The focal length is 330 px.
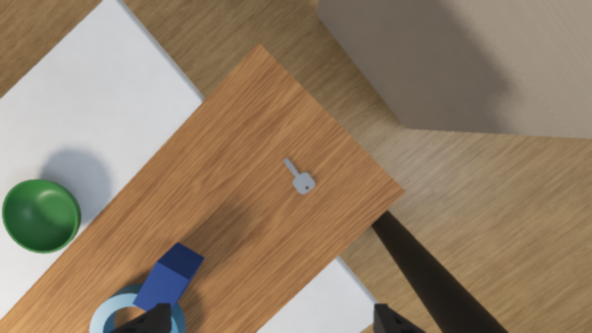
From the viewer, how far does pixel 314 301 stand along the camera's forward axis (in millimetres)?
409

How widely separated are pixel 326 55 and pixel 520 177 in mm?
847

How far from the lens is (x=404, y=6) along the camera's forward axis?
0.602 metres

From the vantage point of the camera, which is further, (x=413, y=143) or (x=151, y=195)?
(x=413, y=143)

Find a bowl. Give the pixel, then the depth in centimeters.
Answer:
[41, 215], 39.4 centimeters

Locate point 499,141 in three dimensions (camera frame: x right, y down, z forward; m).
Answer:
(0.749, -0.090, 1.199)

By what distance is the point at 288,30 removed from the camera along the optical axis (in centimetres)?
116.3

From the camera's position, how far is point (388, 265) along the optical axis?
4.162 feet

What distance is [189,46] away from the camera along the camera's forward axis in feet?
3.860

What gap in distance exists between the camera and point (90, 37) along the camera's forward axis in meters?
0.372

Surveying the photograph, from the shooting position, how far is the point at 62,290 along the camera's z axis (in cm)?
41.1

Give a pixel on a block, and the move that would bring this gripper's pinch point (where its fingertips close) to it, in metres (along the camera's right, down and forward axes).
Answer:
[168, 277], offset (-0.125, 0.061, 0.222)

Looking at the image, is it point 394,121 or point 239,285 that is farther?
point 394,121

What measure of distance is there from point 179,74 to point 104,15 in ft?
0.345

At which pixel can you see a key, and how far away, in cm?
(301, 178), 38.3 cm

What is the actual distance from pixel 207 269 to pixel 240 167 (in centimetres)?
13.4

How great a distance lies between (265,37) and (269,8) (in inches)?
3.86

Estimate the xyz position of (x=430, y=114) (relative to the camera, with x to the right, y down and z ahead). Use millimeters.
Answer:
(362, -141, 878)

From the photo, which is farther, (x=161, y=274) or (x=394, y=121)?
(x=394, y=121)

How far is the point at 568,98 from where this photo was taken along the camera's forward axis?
1.366ft
